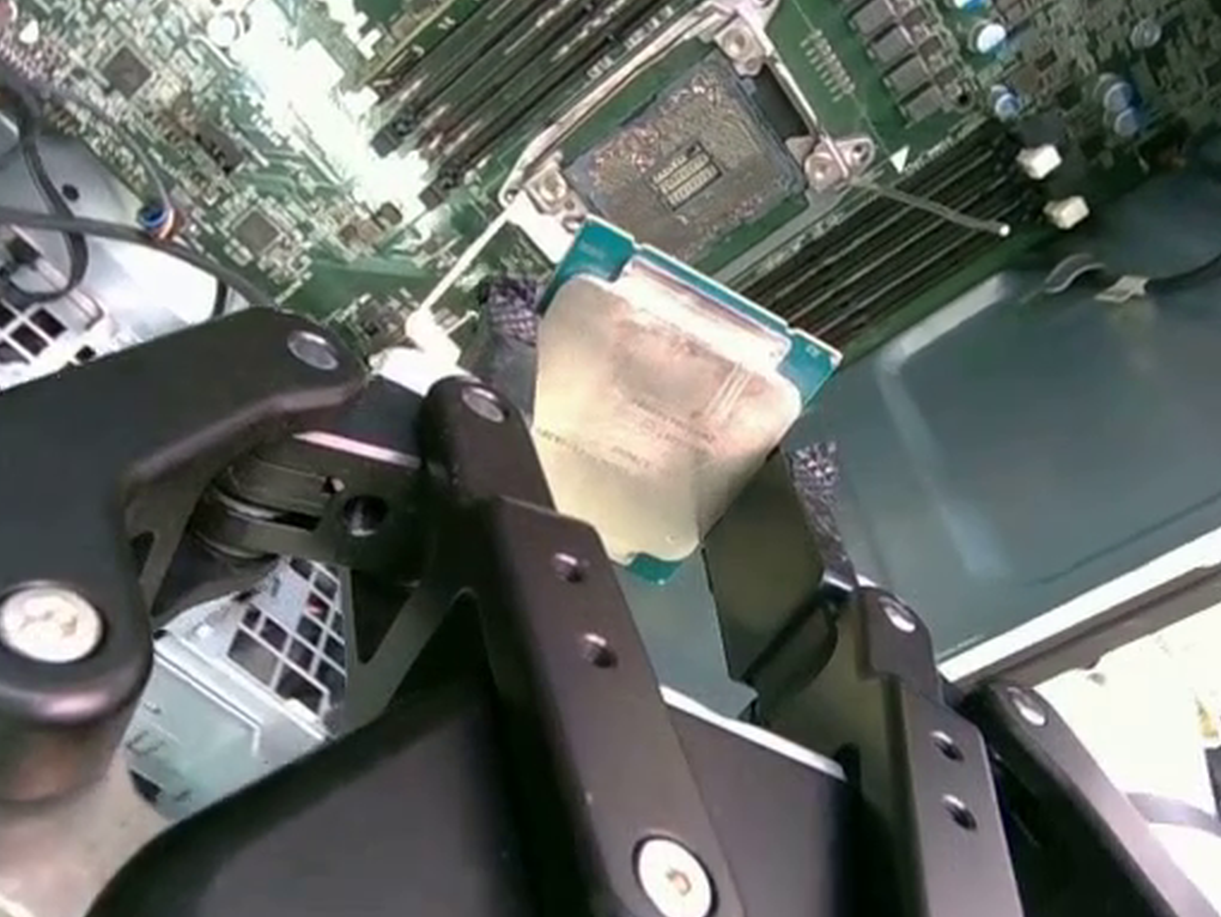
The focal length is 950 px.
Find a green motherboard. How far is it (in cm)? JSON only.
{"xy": [379, 111], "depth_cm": 28.2}
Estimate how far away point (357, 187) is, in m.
0.304
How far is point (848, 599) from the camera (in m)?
0.125
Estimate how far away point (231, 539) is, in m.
0.100
